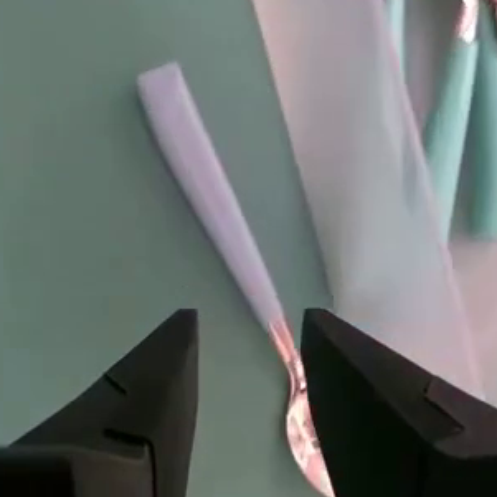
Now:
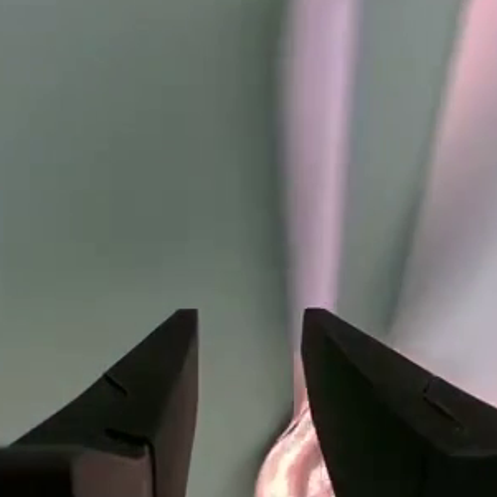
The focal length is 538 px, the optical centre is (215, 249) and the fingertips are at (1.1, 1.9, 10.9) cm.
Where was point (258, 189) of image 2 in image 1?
[189, 239]
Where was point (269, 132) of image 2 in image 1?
[177, 195]
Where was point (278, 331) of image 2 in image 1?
[258, 336]
